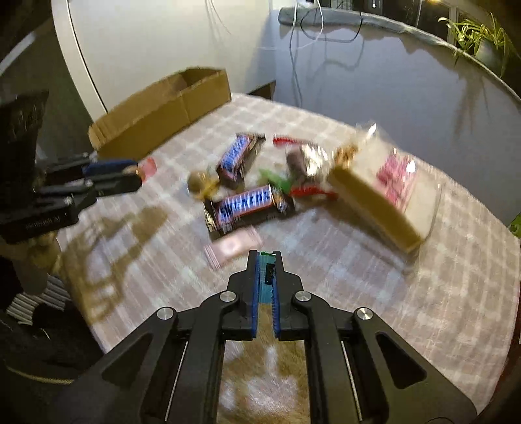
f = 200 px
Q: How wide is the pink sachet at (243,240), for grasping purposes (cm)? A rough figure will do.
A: 2 cm
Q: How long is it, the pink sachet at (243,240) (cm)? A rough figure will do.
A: 5 cm
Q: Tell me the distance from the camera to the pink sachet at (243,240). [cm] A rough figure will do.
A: 17 cm
